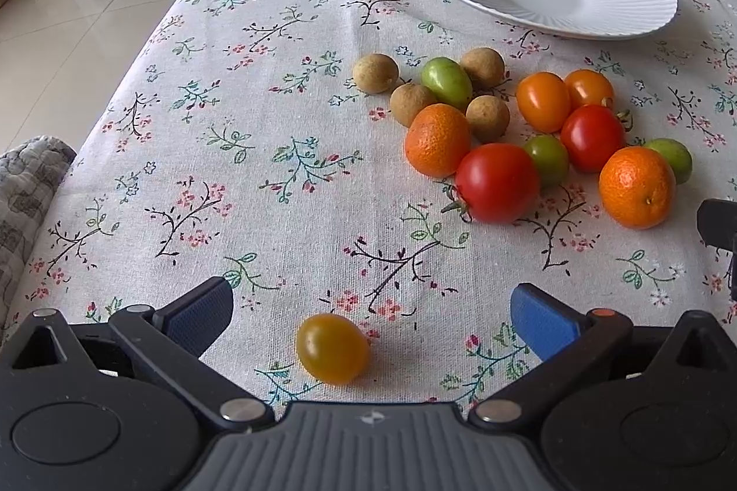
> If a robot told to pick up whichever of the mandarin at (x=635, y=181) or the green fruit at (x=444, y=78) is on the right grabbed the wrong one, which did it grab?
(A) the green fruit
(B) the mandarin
A
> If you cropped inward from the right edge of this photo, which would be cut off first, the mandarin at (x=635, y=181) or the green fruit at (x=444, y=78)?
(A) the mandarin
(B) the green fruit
A
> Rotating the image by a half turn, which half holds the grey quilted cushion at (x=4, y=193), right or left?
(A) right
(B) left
A
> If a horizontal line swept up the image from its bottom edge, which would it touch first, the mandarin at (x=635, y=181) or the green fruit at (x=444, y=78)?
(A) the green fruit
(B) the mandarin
B
